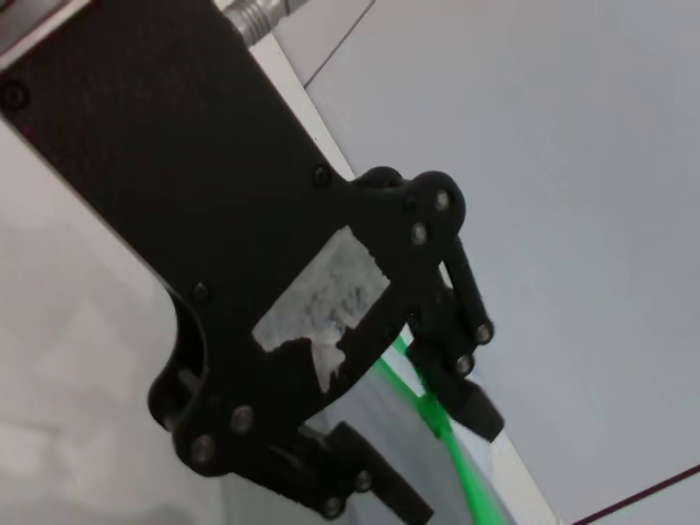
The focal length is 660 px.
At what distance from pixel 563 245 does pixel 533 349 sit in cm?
7.1

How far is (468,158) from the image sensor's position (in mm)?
464

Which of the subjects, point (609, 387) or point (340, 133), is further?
point (340, 133)

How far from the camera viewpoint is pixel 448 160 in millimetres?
475

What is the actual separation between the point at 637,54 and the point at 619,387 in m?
0.19

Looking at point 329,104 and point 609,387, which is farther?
point 329,104

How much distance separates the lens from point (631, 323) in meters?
0.39

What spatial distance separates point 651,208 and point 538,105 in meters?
0.10

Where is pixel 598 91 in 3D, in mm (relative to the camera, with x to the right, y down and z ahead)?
(144, -103, 400)

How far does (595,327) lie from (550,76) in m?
0.16

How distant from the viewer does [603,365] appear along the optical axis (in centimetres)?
40.2

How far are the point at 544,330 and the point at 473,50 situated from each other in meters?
0.20

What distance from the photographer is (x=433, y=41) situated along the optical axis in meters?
0.48

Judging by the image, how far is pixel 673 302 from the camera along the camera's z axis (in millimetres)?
373

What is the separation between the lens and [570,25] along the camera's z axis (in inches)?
16.19

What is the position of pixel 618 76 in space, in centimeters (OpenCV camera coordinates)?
(15.3, -11.0, 39.2)

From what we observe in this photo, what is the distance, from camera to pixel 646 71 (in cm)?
38.0

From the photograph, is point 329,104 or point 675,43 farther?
point 329,104

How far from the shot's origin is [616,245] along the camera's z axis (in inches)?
15.53

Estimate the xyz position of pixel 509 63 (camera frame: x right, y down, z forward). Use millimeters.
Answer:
(100, -133, 441)

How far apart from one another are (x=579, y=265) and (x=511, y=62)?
141 mm
